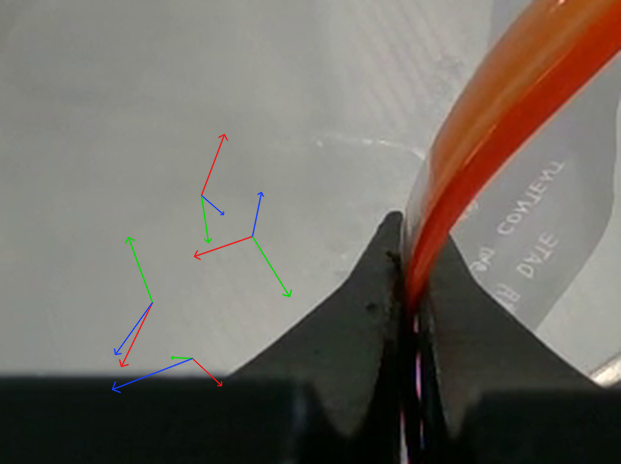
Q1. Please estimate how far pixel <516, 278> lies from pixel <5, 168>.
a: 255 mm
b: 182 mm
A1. b

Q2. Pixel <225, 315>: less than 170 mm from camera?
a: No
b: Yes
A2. a

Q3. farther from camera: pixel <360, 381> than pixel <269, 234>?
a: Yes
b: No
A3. b

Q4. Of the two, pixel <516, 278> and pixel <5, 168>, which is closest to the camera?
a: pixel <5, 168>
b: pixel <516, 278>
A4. a

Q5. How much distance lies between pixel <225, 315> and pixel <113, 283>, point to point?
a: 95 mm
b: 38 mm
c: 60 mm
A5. b

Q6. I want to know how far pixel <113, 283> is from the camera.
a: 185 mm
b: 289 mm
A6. b

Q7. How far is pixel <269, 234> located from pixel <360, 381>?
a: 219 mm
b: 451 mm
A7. a

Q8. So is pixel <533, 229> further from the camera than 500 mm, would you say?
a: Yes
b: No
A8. b

